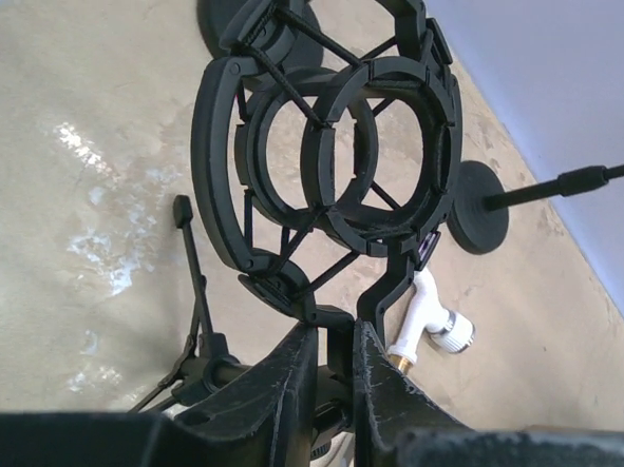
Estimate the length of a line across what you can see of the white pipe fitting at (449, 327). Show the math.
True span ≈ 7.1 cm
Opposite edges: (406, 312), (473, 336)
Span in the image = √((473 − 406)² + (336 − 312)²) = 71 px
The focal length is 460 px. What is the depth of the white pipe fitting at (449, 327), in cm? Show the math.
Distance from the camera = focal length × true span ÷ span in the image = 460 × 7.1 ÷ 71 = 46.0 cm
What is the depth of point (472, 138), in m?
0.552
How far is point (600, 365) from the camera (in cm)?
69.5
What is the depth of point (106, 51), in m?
0.295
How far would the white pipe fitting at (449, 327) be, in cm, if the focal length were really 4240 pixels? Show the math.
Distance from the camera = focal length × true span ÷ span in the image = 4240 × 7.1 ÷ 71 = 424.0 cm
